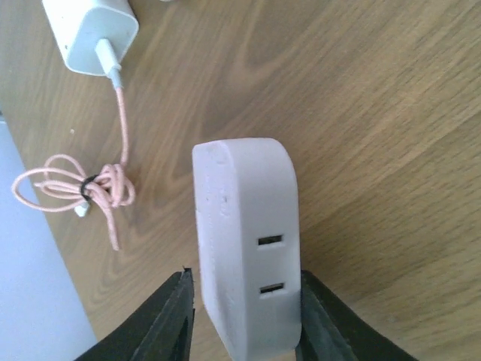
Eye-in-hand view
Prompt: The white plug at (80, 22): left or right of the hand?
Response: Left

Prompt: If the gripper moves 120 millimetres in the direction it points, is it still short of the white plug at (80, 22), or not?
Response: No

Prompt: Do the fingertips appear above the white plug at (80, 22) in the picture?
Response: No

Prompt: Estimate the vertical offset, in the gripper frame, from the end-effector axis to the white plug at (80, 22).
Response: Up: 81 millimetres

